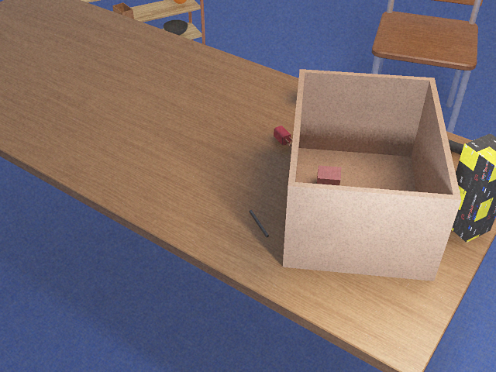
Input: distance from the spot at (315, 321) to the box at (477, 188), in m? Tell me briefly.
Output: Roughly 0.41 m.
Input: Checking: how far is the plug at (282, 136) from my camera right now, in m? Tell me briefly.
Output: 1.47 m from the camera.
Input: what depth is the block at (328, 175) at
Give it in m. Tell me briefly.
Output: Its depth is about 1.34 m.
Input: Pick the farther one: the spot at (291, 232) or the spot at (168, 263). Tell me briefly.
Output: The spot at (168, 263) is further.
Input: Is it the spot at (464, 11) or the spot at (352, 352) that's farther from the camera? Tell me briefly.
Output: The spot at (464, 11) sits farther back.
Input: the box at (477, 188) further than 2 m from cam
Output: No.
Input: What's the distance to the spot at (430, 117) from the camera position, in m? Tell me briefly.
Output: Roughly 1.27 m.
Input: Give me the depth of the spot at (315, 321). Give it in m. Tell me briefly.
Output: It's 1.10 m away.
